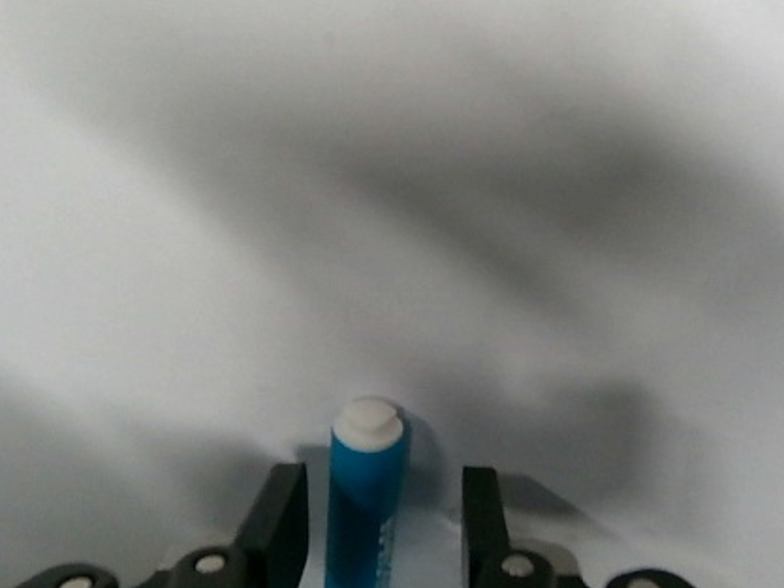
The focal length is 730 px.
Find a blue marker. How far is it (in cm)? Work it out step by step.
Location: (367, 461)
Endpoints: (328, 545), (392, 548)
Size in pixels = sqrt((392 - 328)^2 + (548 - 545)^2) = 64 px
True size ≈ 1.4 cm
Distance from the camera = focal length * true size / size in pixels = 730 * 1.4 / 64 = 16.0 cm
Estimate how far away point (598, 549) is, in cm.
16.8
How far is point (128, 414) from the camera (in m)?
0.17
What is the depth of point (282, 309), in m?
0.16
